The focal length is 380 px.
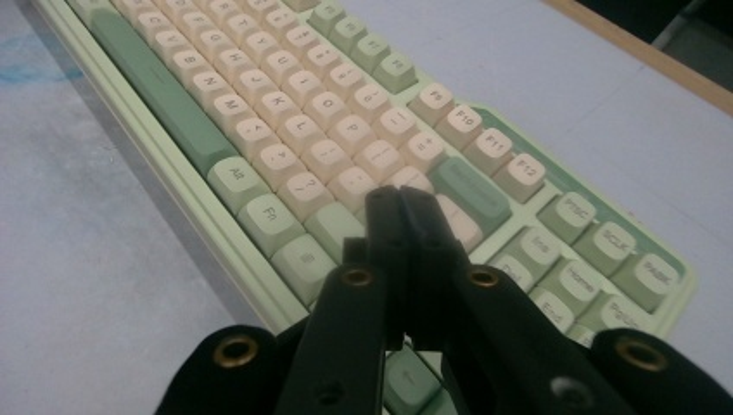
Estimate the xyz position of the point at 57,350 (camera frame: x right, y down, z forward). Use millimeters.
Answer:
(-108, 50, 131)

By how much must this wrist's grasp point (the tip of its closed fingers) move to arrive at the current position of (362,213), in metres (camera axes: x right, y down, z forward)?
(-0.010, -0.004, 0.041)

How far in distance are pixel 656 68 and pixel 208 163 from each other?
0.396m

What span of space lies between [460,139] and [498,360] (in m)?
0.138

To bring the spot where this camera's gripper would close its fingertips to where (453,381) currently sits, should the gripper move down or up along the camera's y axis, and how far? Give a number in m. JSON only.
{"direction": "down", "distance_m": 0.027}

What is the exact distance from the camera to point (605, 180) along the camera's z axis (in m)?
0.235

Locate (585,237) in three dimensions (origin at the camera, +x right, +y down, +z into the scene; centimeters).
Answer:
(9.3, 1.3, 15.9)

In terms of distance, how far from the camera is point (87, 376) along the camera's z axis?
128 millimetres

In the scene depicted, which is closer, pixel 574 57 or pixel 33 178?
pixel 33 178

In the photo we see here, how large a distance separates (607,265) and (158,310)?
0.591 ft

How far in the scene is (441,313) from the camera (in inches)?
3.11

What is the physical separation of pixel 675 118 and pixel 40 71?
0.423 metres

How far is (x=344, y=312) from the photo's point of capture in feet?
0.208

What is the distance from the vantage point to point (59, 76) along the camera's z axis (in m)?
0.201

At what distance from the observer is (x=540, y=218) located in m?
0.166

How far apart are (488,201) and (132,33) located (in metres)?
0.194

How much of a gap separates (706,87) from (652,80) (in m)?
0.078

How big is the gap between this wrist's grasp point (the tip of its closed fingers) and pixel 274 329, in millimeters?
58

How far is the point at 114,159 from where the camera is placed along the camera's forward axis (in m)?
0.178

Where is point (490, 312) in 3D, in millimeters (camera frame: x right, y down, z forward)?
(21, 18, 64)

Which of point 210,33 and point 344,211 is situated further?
point 210,33

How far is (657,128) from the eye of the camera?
27.6cm

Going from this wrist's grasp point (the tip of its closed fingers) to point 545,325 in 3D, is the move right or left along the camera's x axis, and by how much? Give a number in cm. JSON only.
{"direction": "right", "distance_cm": 2.0}

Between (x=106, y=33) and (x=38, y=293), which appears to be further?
(x=106, y=33)

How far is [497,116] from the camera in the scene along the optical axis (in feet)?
0.645

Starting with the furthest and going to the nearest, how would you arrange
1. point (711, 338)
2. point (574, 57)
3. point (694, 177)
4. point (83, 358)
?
point (574, 57), point (694, 177), point (711, 338), point (83, 358)

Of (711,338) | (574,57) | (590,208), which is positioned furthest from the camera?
(574,57)
